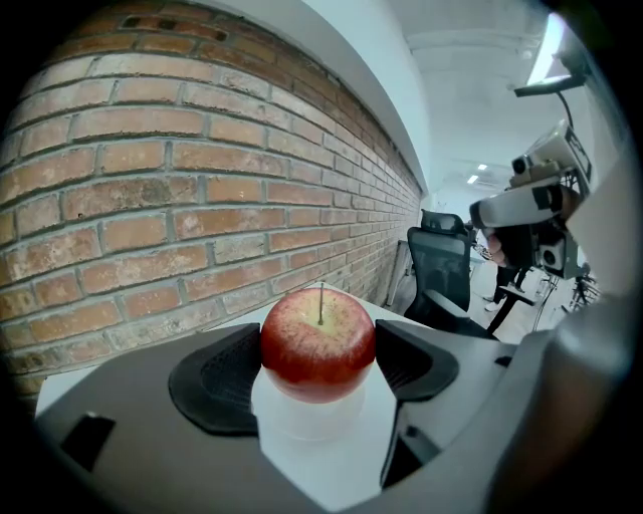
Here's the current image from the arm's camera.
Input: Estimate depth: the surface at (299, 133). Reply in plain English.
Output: In this image, the depth of the surface at (299, 133) is roughly 32 centimeters.
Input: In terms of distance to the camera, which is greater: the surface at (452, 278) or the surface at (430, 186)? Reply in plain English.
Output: Comparing how far the surface at (452, 278) and the surface at (430, 186) are from the camera, the farther is the surface at (430, 186).
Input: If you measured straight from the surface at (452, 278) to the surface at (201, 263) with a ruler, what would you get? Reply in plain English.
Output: The surface at (452, 278) and the surface at (201, 263) sit about 118 centimeters from each other.
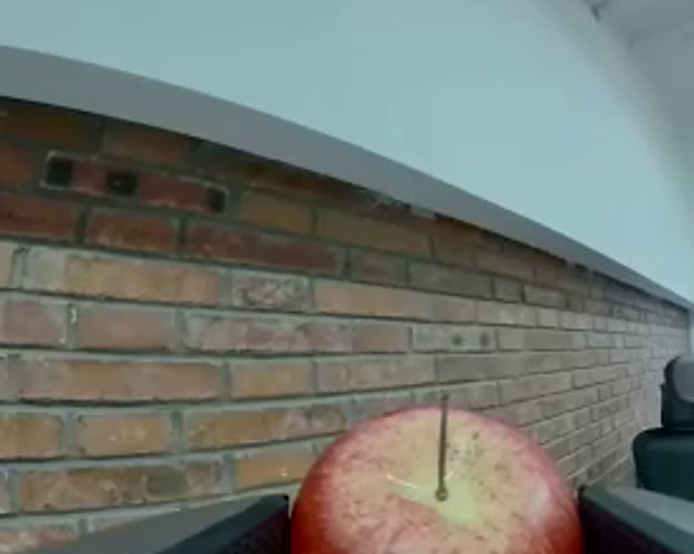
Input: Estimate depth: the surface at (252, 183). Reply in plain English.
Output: In this image, the depth of the surface at (252, 183) is roughly 55 centimeters.
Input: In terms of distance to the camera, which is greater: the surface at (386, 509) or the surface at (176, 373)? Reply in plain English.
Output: Comparing how far the surface at (386, 509) and the surface at (176, 373) are from the camera, the farther is the surface at (176, 373).
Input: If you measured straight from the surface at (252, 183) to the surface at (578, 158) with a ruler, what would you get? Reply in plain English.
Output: The surface at (252, 183) and the surface at (578, 158) sit about 85 centimeters from each other.
